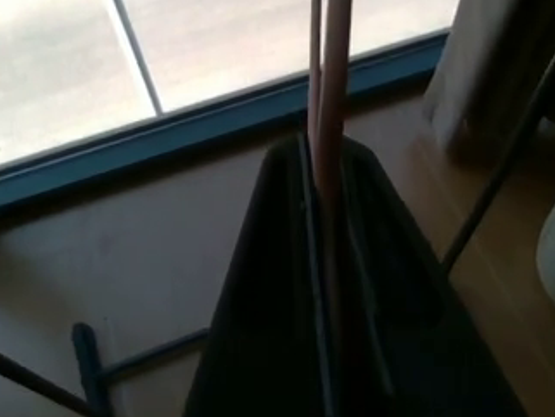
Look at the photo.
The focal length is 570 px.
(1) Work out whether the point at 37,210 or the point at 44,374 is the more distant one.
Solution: the point at 37,210
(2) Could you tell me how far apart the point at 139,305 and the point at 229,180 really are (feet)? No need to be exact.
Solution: about 1 foot
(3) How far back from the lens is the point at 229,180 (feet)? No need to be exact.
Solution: about 4 feet
